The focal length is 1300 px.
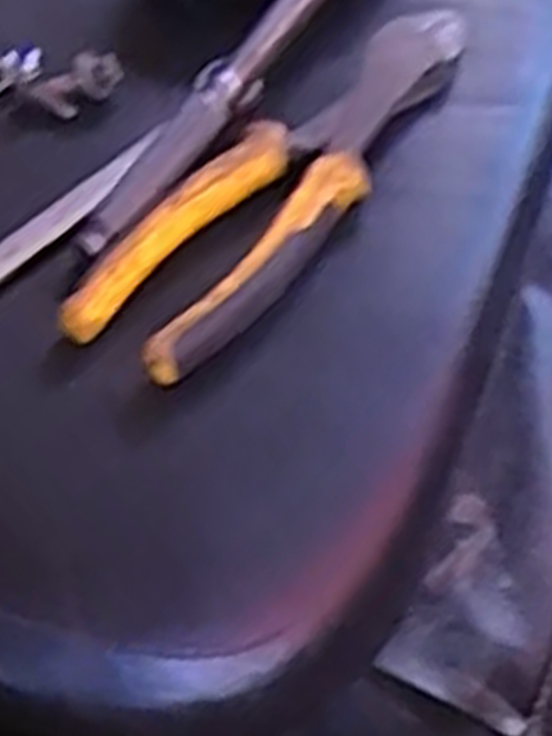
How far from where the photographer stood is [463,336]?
1.364 ft

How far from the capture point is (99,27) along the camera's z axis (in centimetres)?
49.3

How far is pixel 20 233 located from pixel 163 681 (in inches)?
6.15

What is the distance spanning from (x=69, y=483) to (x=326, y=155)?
0.141 metres

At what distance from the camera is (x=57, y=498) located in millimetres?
379

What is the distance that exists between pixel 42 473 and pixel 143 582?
4.4 cm

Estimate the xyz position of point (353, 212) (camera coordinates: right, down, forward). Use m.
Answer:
(0.026, -0.052, 0.430)

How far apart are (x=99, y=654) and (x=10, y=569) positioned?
0.035 m

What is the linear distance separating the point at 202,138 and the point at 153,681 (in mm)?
183

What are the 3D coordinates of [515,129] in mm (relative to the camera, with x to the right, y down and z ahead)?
(86, -86, 461)

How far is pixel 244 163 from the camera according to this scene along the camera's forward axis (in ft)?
1.413

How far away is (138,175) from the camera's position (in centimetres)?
43.7

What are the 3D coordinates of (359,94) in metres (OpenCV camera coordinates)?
(0.029, -0.094, 0.441)

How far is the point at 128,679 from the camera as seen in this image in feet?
1.205

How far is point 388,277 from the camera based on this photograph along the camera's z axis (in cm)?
42.6

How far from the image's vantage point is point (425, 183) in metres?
0.442

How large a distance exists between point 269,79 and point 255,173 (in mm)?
56

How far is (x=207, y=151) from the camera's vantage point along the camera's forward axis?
17.22 inches

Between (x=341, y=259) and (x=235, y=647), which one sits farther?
(x=341, y=259)
